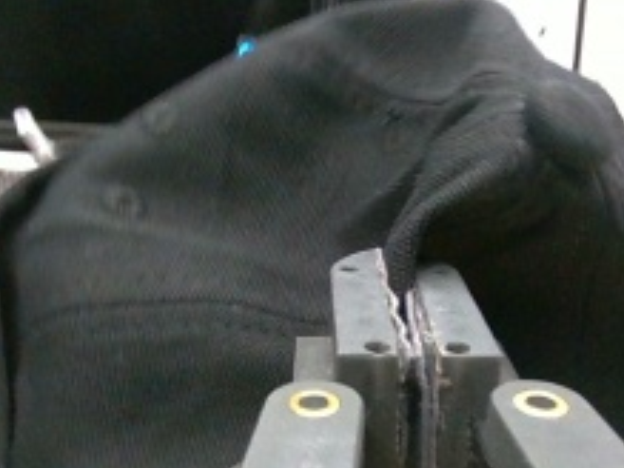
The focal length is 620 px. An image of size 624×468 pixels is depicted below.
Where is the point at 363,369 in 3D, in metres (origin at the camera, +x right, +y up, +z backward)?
(0.007, -0.018, -0.081)

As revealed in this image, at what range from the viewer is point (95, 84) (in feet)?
3.926

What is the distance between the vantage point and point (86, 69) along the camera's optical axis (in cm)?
118.3

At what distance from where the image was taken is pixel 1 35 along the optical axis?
1.083 meters

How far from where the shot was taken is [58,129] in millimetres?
1142

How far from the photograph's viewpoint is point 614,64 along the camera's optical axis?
1817mm

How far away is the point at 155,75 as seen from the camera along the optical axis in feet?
4.156

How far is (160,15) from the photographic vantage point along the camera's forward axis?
49.50 inches

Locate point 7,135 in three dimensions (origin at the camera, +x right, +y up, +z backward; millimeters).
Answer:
(-525, 169, -1095)

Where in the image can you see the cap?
(203, 295)

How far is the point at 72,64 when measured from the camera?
1.164 meters
